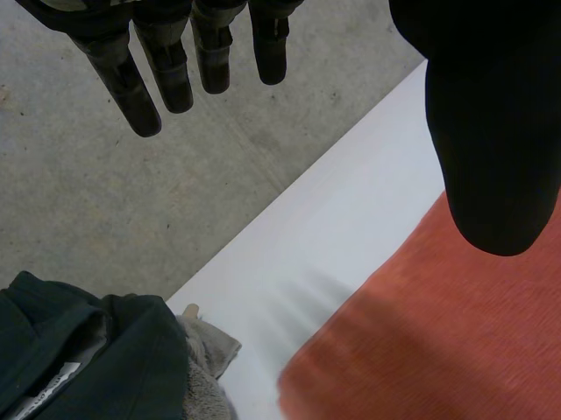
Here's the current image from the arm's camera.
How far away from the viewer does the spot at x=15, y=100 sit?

51.0 cm

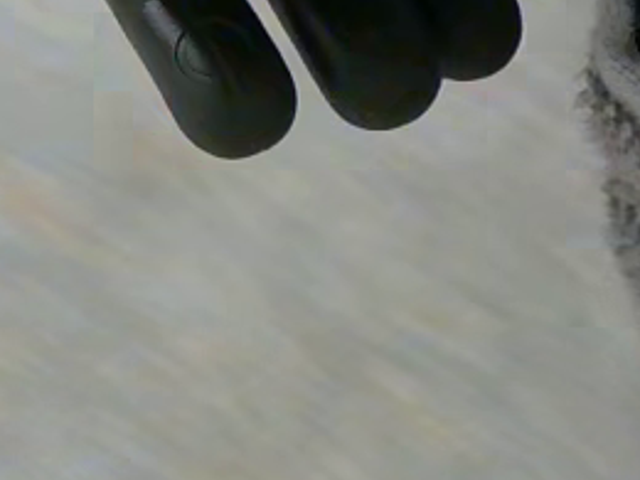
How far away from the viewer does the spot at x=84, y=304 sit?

52.6 cm

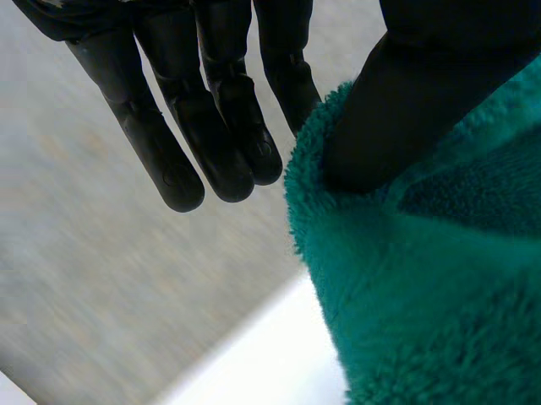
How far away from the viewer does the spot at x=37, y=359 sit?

52.0 cm

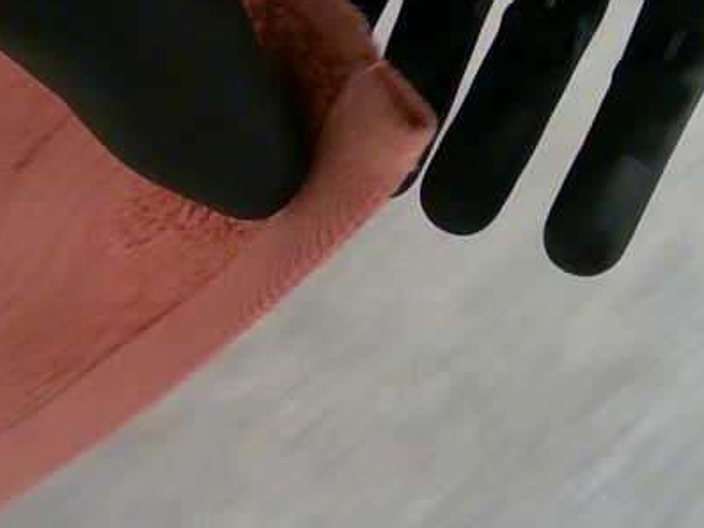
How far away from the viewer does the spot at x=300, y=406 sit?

53.7 cm

